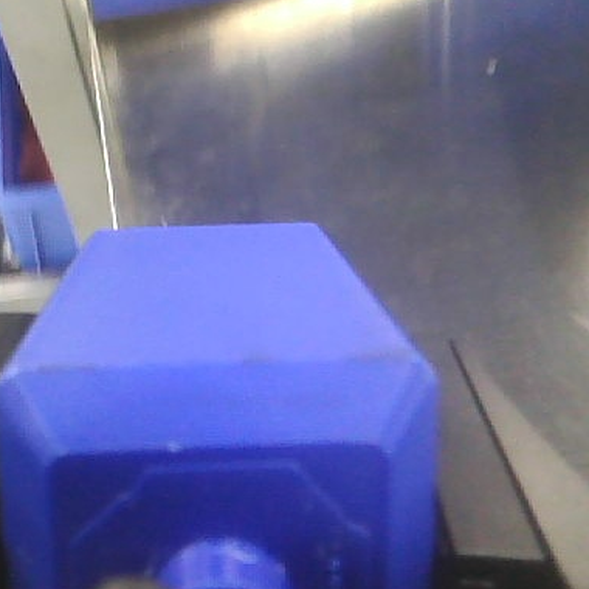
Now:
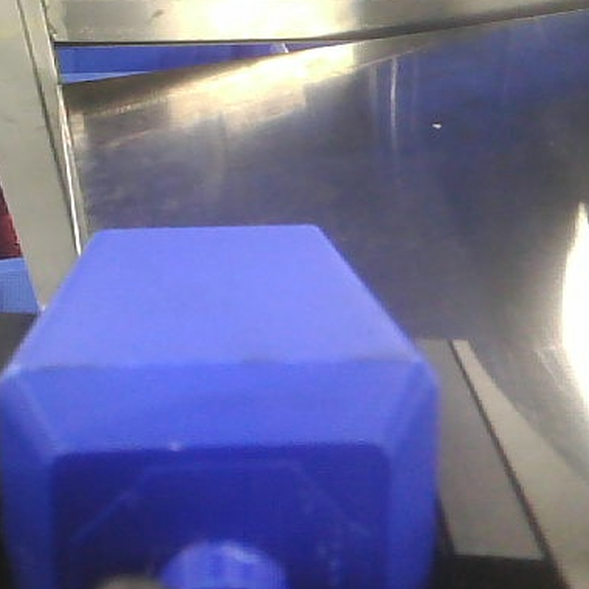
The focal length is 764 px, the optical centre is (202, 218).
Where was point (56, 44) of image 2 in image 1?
out of view
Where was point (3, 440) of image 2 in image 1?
on the gripper
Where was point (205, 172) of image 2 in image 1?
[242, 119]
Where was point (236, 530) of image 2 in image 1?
moved
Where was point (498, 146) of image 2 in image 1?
[559, 89]
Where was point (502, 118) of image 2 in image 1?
[566, 57]
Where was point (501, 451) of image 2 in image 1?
on the gripper
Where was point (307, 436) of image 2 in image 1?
moved
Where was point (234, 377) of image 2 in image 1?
moved
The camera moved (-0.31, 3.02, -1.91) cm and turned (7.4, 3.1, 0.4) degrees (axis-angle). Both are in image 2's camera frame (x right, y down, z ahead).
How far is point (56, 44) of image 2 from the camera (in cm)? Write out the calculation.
Match in image 1: out of view, so can't triangulate
Depth ~ 55.7 cm
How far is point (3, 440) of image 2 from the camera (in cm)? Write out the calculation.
Match in image 1: it moves with the camera, so can't triangulate
Depth ~ 7.2 cm
